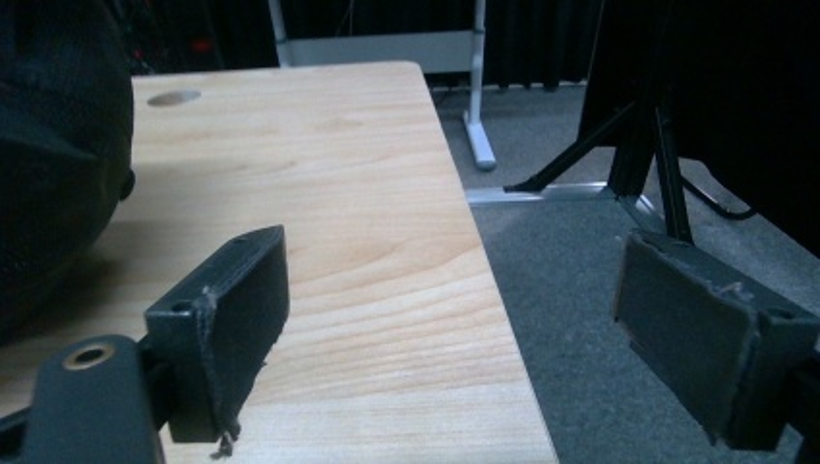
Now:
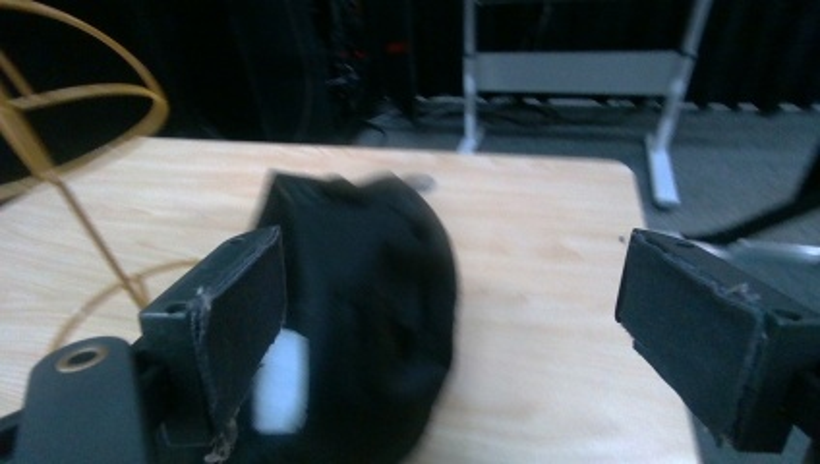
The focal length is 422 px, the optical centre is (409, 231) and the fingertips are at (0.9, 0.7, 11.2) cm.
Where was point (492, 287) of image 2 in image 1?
[257, 161]
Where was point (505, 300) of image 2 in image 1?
[272, 168]
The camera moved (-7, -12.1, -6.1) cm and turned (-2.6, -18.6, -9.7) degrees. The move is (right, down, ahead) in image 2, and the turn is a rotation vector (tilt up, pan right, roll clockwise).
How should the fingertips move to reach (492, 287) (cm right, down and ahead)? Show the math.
In image 1: (257, 161)
Lens distortion: small
Corrected for the turn = (257, 161) rotated by (2.6, 18.6, 9.7) degrees = (413, 133)
Disparity in y = 133 - 287 = -154 px
Pixels from centre = 133 - 231 = -98 px
Depth = (focal length * move down - pixels from centre * move ahead) / disparity = (422 * (-12.1) - (-98) * (-6.1)) / (-154) = (-5106.2 - 597.8) / (-154) = -5704 / (-154) = 37.0 cm
Right of the camera = (x - centre x) * depth / focal length = (492 - 409) * 37.0 / 422 = 7.3 cm
Down from the camera = (y - centre y) * depth / focal length = (287 - 231) * 37.0 / 422 = 4.9 cm
From the fingertips = (right, down, depth) - fingertips = (7.3, 4.9, 37.0) - (0.9, 0.7, 11.2) = (6.4, 4.2, 25.8) cm
Between the fingers? no
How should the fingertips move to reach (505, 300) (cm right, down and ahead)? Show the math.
In image 1: (272, 168)
Lens distortion: small
Corrected for the turn = (272, 168) rotated by (2.6, 18.6, 9.7) degrees = (426, 141)
Disparity in y = 141 - 300 = -159 px
Pixels from centre = 141 - 231 = -90 px
Depth = (focal length * move down - pixels from centre * move ahead) / disparity = (422 * (-12.1) - (-90) * (-6.1)) / (-159) = (-5106.2 - 549) / (-159) = -5655.2 / (-159) = 35.6 cm
Right of the camera = (x - centre x) * depth / focal length = (505 - 409) * 35.6 / 422 = 8.1 cm
Down from the camera = (y - centre y) * depth / focal length = (300 - 231) * 35.6 / 422 = 5.8 cm
From the fingertips = (right, down, depth) - fingertips = (8.1, 5.8, 35.6) - (0.9, 0.7, 11.2) = (7.2, 5.1, 24.4) cm
Between the fingers? no
